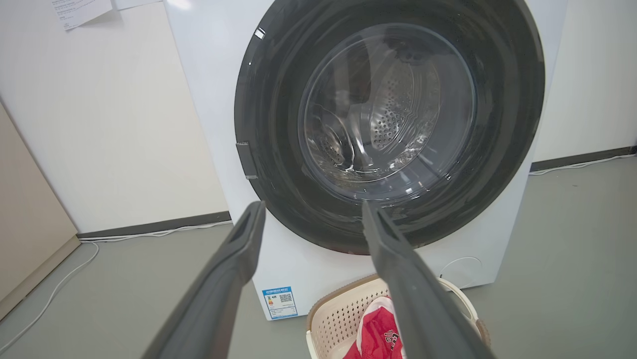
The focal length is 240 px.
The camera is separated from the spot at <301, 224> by 477 mm.
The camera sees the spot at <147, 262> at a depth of 999 mm.
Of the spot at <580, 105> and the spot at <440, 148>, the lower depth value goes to the spot at <440, 148>.
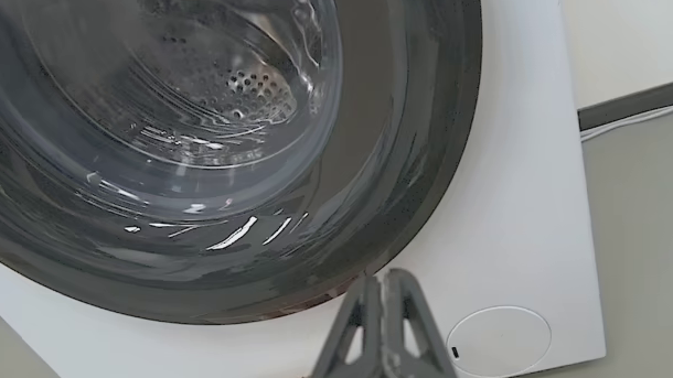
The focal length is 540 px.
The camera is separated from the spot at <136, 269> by 496 mm.
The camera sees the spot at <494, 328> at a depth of 562 mm.
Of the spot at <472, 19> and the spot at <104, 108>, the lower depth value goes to the spot at <472, 19>.
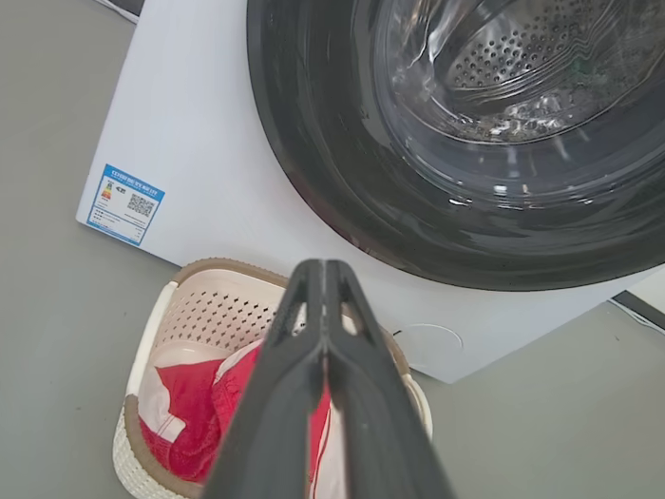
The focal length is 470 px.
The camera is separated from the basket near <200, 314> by 566 mm.
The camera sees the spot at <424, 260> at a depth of 532 mm.
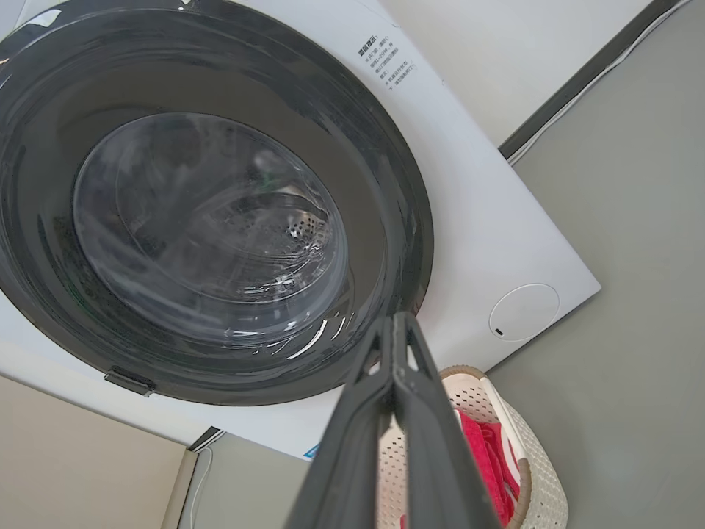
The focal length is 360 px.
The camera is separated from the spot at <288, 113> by 354 mm.
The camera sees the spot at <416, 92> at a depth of 385 mm.
